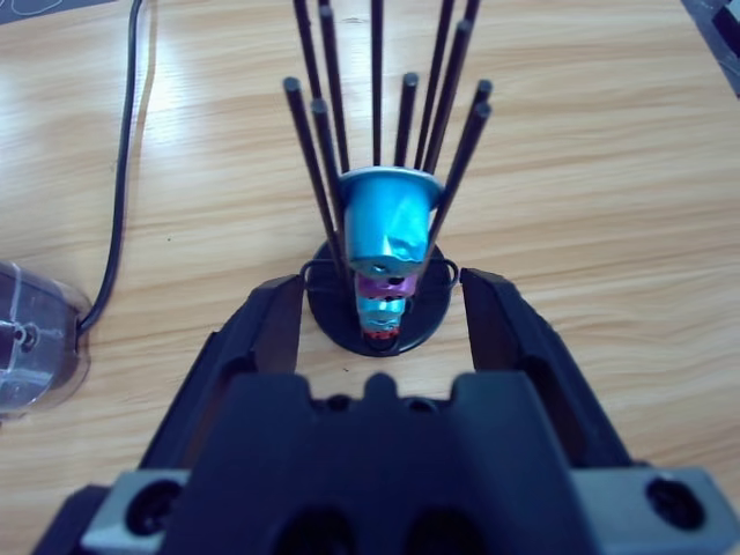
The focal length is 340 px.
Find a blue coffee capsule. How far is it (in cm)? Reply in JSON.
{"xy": [389, 201], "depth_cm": 9.7}
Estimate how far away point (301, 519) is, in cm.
4.2
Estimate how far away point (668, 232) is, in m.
0.287
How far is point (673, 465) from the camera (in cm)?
23.8
